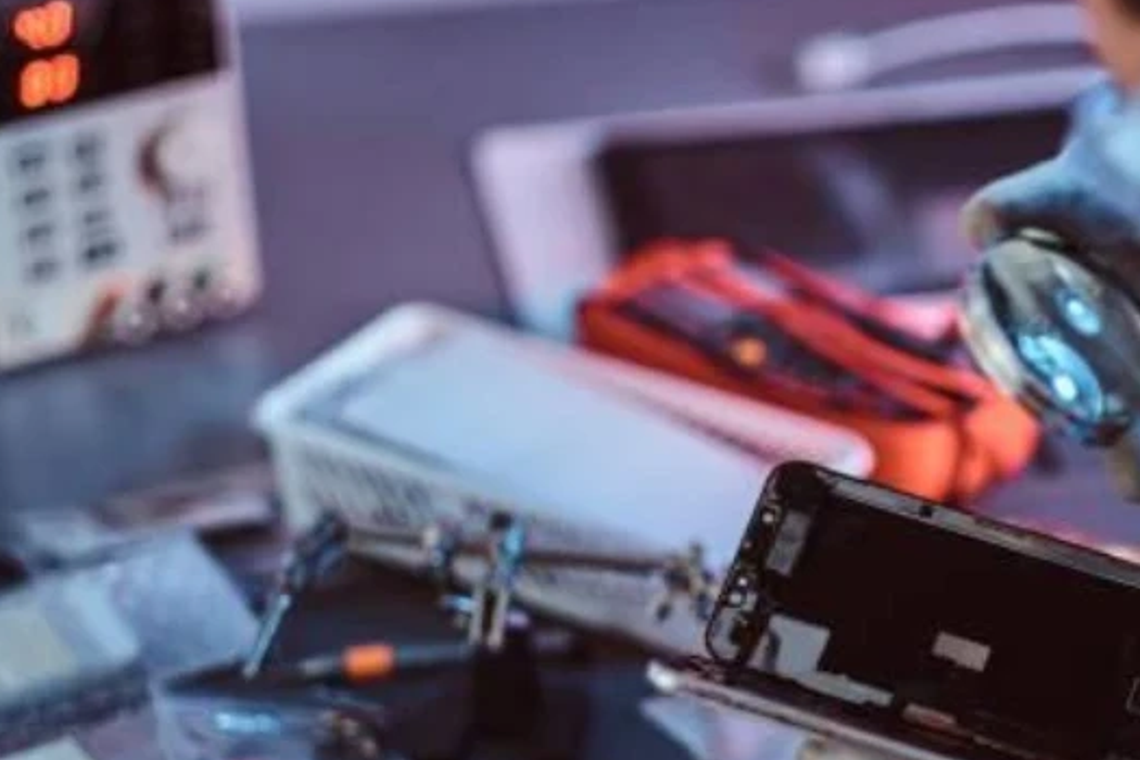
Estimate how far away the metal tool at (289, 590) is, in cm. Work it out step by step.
Opposite edges: (343, 522), (241, 674)
Actual size across the view ≈ 6.1 cm
Apparent size = sqrt((343 - 241)^2 + (674 - 522)^2) = 183 px
Focal length ≈ 4620 px
Distance = focal length * actual size / apparent size = 4620 * 6.1 / 183 = 154.0 cm
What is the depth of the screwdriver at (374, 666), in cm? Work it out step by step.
Opposite edges: (249, 681), (471, 647)
Actual size across the view ≈ 7.4 cm
Apparent size = sqrt((471 - 249)^2 + (681 - 647)^2) = 225 px
Distance = focal length * actual size / apparent size = 4620 * 7.4 / 225 = 151.9 cm
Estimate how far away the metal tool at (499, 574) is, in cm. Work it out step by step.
Opposite edges: (510, 514), (483, 651)
Actual size across the view ≈ 4.5 cm
Apparent size = sqrt((510 - 483)^2 + (651 - 514)^2) = 140 px
Distance = focal length * actual size / apparent size = 4620 * 4.5 / 140 = 148.5 cm
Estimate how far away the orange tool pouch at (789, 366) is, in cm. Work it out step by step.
Opposite edges: (611, 270), (1033, 462)
Actual size across the view ≈ 16.4 cm
Apparent size = sqrt((1033 - 611)^2 + (462 - 270)^2) = 464 px
Distance = focal length * actual size / apparent size = 4620 * 16.4 / 464 = 163.3 cm
